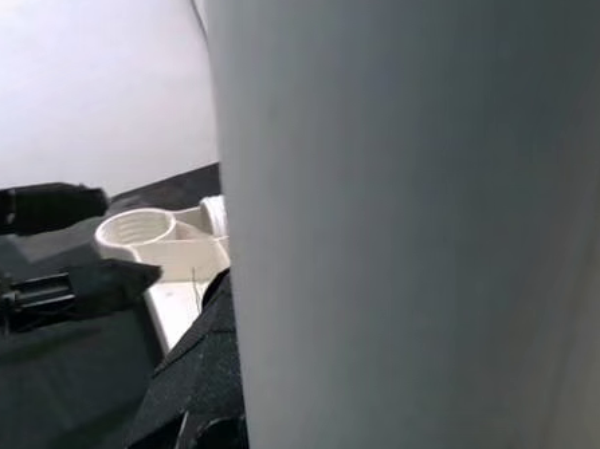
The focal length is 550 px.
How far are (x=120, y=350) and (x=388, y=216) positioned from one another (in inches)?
12.69

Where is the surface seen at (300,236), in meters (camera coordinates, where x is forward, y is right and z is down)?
(0.051, 0.000, 0.001)

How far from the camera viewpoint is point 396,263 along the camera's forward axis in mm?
48

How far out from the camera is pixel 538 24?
0.123 feet

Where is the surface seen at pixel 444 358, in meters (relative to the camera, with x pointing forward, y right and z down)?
(0.051, 0.014, 0.013)

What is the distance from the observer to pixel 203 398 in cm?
6.6

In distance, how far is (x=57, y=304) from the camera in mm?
281

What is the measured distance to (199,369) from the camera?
6.9cm

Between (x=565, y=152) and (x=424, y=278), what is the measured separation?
0.016 m

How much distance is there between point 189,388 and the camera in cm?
6.7

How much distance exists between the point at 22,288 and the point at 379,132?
270 millimetres

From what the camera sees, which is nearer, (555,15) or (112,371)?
(555,15)

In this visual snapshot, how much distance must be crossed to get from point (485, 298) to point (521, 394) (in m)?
0.013

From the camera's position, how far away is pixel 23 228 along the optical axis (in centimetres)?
32.8

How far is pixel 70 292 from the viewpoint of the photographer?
0.944 feet

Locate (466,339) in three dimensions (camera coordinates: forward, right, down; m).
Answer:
(0.050, 0.016, 0.011)

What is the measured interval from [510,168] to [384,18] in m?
0.015

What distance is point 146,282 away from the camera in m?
0.325

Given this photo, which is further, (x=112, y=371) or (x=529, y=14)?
(x=112, y=371)

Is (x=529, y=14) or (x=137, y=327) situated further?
(x=137, y=327)
